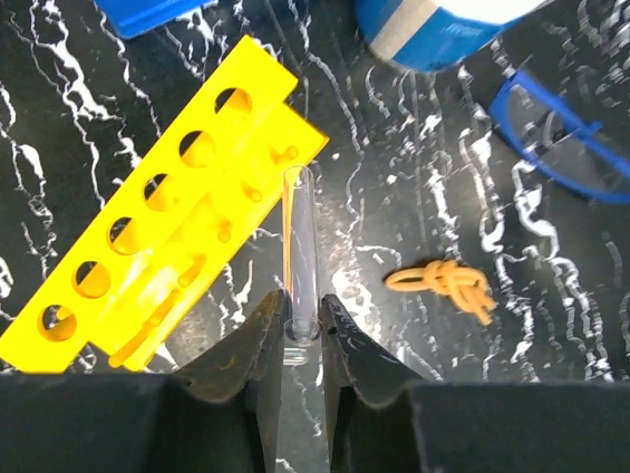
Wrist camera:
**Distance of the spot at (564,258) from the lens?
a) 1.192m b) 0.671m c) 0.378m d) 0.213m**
c

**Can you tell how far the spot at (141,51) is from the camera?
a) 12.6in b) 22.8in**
a

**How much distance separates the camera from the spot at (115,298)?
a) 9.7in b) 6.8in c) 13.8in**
a

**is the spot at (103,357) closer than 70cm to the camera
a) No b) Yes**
b

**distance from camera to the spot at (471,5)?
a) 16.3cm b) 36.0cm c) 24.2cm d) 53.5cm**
c

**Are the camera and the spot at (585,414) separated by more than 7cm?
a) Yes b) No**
b

